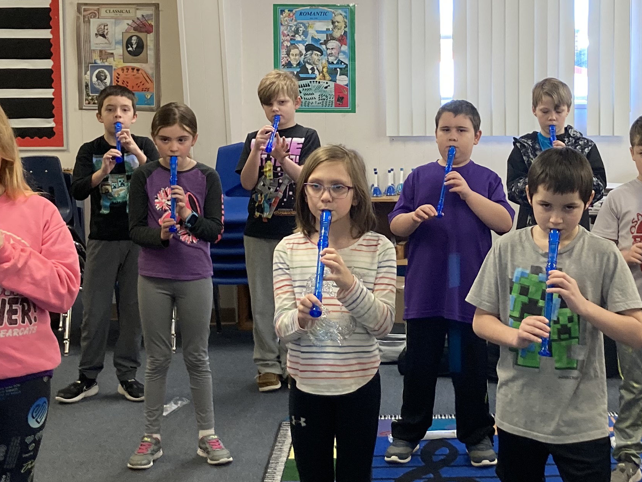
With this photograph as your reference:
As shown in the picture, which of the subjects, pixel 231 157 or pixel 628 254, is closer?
pixel 628 254

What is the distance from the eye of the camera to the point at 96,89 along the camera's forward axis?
6.21 m

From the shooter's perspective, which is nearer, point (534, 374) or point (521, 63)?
point (534, 374)

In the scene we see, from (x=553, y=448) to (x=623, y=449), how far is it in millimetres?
1214

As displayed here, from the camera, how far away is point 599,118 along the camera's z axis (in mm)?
5601

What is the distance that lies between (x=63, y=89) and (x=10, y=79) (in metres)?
0.34

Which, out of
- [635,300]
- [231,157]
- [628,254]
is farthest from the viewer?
[231,157]

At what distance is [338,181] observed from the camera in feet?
7.79

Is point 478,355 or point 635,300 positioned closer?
point 635,300

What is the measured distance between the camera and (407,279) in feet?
11.1

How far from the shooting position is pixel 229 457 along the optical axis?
146 inches

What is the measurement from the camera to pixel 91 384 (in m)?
4.69

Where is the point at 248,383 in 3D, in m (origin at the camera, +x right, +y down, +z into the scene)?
(-0.34, 0.70, 4.77)

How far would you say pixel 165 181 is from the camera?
3.72 m

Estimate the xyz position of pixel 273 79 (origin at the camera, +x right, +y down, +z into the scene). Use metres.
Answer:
(-0.19, -0.69, 4.01)

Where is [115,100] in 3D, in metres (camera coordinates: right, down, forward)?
(-0.87, -0.61, 4.14)

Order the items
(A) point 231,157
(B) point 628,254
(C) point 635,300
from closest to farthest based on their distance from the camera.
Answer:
(C) point 635,300 < (B) point 628,254 < (A) point 231,157

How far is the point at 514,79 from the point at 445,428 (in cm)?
255

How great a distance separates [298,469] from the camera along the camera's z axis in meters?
2.49

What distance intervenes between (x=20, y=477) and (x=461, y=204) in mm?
1639

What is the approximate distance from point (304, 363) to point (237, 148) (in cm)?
338

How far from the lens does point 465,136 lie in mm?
3154

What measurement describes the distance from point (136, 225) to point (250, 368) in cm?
157
